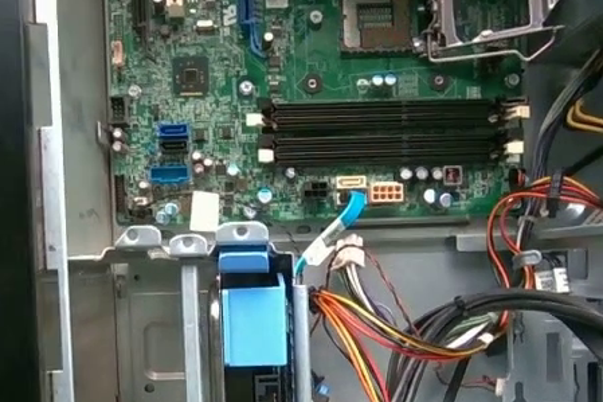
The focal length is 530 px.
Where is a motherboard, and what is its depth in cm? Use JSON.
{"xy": [275, 88], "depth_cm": 31.2}
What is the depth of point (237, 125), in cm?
31.4
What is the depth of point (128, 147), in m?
0.312
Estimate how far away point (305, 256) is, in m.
0.264
